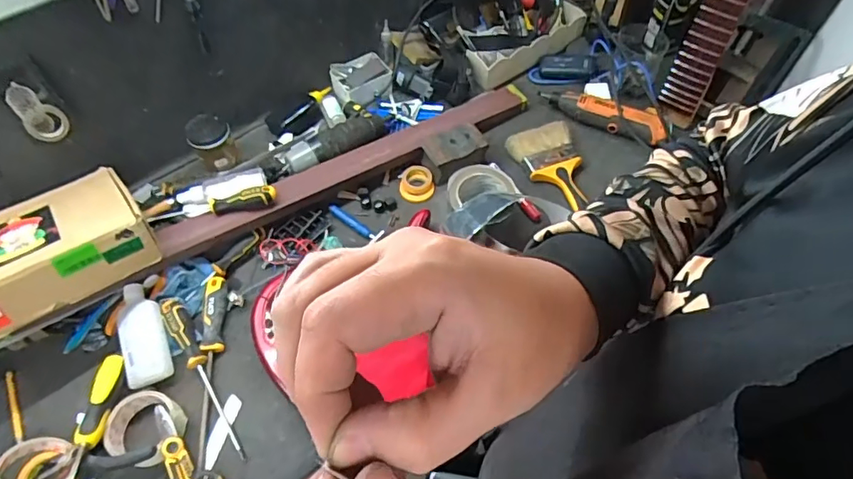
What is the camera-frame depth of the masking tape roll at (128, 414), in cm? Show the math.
Opposite edges: (163, 393), (111, 456)
True size across the line of sight ≈ 10.6 cm
Apparent size = √((163 − 111)² + (456 − 393)²) = 82 px
Focal length ≈ 520 px
Distance from the camera = focal length × true size ÷ apparent size = 520 × 10.6 ÷ 82 = 67.2 cm
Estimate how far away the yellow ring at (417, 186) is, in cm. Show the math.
Opposite edges: (416, 165), (416, 203)
True size across the line of sight ≈ 6.7 cm
Apparent size = 203 − 165 = 38 px
Distance from the camera = focal length × true size ÷ apparent size = 520 × 6.7 ÷ 38 = 91.7 cm
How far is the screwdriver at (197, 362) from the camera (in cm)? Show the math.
Opposite edges: (160, 307), (245, 457)
True size across the line of sight ≈ 23.9 cm
Apparent size = √((245 − 160)² + (457 − 307)²) = 172 px
Distance from the camera = focal length × true size ÷ apparent size = 520 × 23.9 ÷ 172 = 72.3 cm
